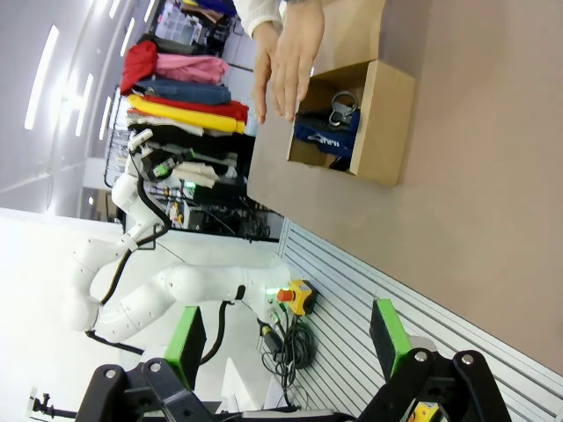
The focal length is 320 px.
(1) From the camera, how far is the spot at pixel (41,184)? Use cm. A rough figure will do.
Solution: The camera is 315 cm from the spot at pixel (41,184).
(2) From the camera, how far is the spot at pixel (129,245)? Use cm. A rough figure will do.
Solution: The camera is 85 cm from the spot at pixel (129,245).
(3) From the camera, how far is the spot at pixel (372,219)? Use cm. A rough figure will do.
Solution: The camera is 53 cm from the spot at pixel (372,219).
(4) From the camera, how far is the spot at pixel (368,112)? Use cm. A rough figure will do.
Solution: The camera is 43 cm from the spot at pixel (368,112).
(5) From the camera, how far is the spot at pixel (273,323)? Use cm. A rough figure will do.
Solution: The camera is 102 cm from the spot at pixel (273,323).
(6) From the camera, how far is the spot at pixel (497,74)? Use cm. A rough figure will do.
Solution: The camera is 32 cm from the spot at pixel (497,74).
